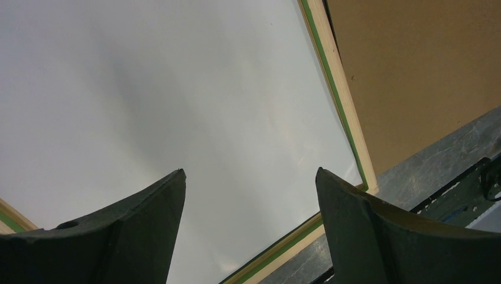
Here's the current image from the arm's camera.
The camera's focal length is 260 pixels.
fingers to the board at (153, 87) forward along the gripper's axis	3.9 inches
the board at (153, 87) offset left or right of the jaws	3.4 inches left
